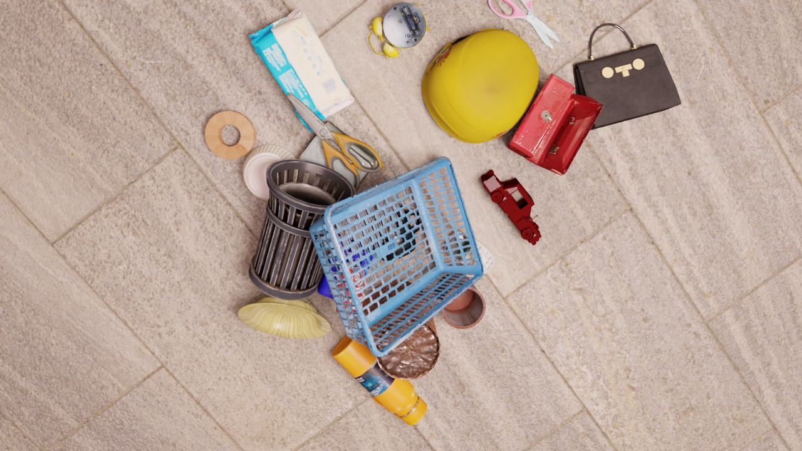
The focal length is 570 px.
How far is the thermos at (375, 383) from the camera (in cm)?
123.5
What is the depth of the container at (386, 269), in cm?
103.8
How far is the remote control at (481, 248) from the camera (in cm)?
121.1
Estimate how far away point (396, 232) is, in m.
1.13
